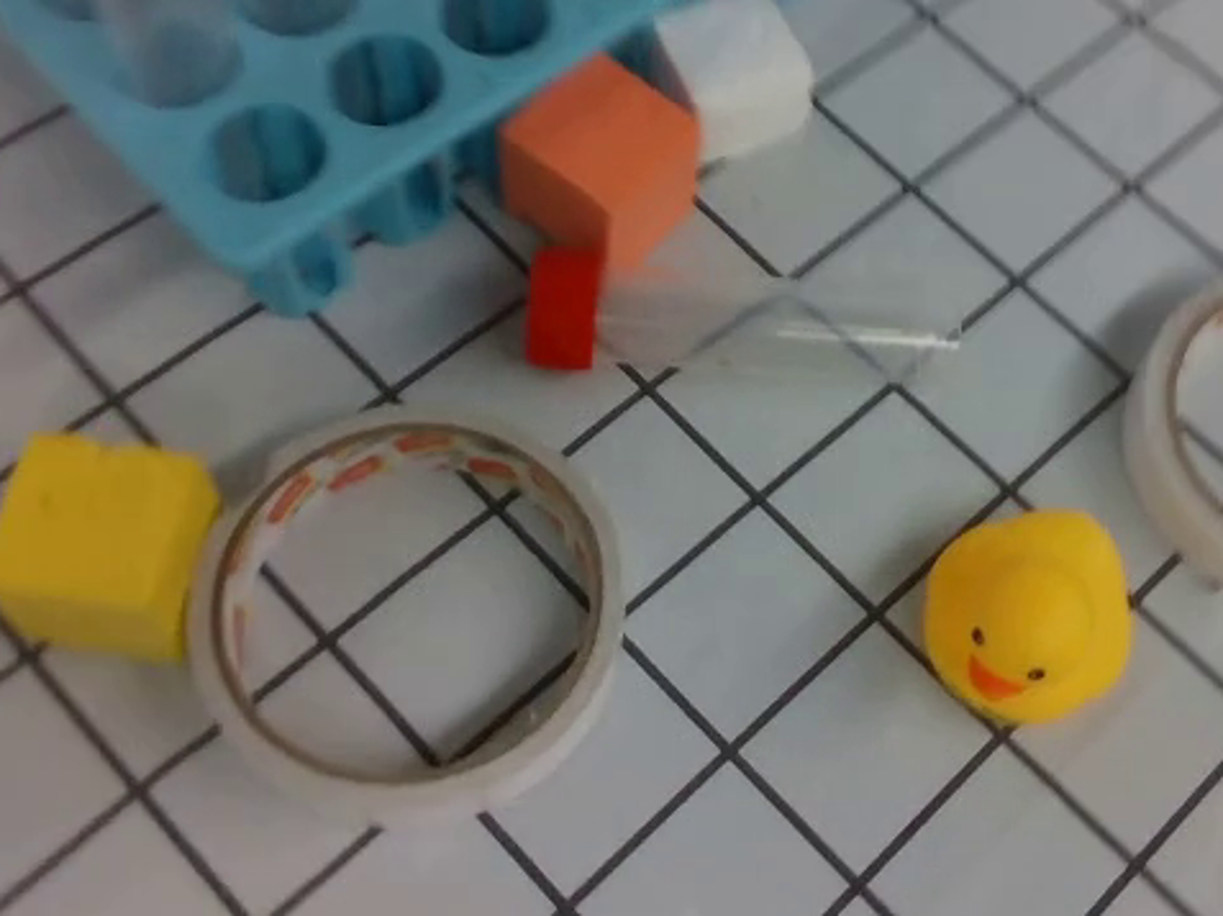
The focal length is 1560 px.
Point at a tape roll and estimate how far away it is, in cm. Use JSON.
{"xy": [342, 458], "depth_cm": 36.0}
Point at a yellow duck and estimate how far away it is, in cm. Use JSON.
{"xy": [1024, 591], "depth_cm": 33.6}
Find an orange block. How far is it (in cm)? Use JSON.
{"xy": [598, 155], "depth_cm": 38.4}
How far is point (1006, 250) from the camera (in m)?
0.429
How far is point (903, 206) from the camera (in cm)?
43.3
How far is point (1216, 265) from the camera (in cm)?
43.5
